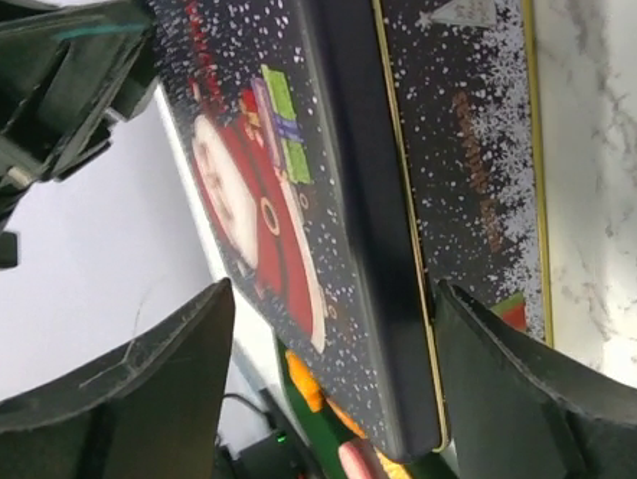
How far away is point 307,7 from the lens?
0.111 metres

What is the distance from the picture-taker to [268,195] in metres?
0.175

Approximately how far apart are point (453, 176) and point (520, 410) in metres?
0.072

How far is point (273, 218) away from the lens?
181mm

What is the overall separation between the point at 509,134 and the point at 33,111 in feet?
0.658

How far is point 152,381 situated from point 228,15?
0.338 ft

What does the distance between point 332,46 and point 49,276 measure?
31.05 inches

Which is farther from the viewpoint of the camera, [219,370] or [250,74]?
[250,74]

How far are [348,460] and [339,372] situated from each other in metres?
0.289

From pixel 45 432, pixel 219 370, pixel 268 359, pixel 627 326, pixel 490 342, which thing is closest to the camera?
pixel 45 432

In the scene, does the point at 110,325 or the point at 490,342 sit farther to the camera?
the point at 110,325

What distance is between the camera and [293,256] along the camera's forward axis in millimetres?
176

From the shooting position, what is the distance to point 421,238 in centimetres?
13.8

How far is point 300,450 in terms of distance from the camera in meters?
0.633

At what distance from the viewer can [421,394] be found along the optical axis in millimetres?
148

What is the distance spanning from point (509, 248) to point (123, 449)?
0.382 ft

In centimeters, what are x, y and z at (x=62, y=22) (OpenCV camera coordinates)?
(-10.2, -8.7, 22.4)

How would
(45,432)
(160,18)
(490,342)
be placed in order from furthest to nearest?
(160,18) → (490,342) → (45,432)

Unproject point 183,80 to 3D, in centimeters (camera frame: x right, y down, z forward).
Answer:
(-5.2, -6.1, 21.6)

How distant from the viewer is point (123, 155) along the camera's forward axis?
0.789 m

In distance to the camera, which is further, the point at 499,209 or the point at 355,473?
the point at 355,473

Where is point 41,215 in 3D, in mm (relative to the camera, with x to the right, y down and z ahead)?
(-374, -33, 769)

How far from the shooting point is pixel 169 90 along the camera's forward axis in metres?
0.246
